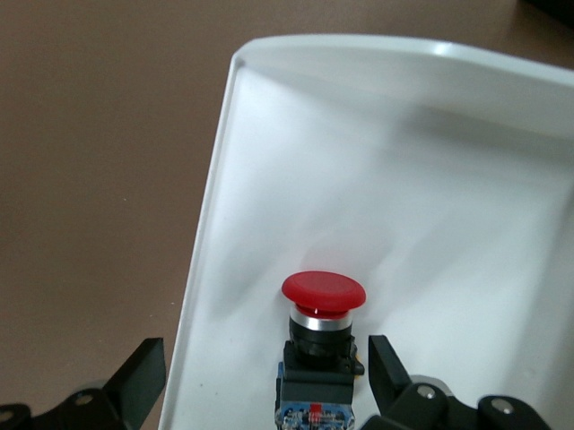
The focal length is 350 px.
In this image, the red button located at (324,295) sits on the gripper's right.
